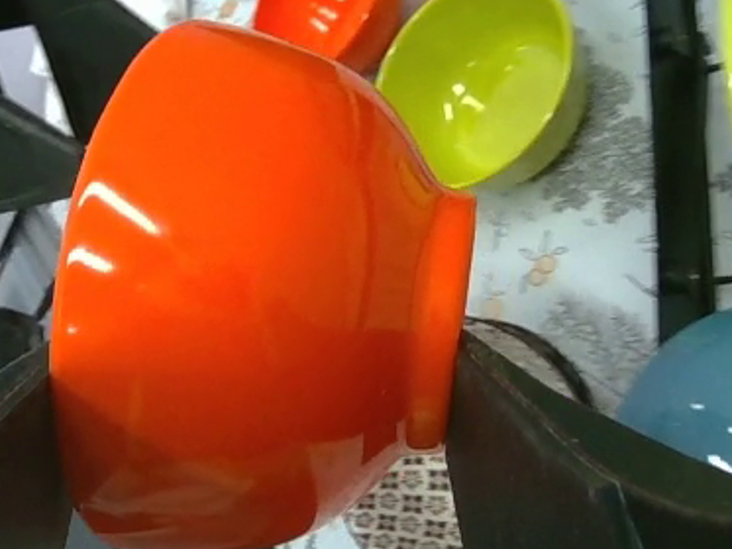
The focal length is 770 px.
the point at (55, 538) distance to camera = 11.5 cm
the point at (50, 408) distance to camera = 11.2 cm
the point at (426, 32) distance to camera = 41.4 cm
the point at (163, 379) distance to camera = 11.2 cm
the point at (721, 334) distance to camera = 24.2 cm
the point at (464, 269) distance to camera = 13.2 cm
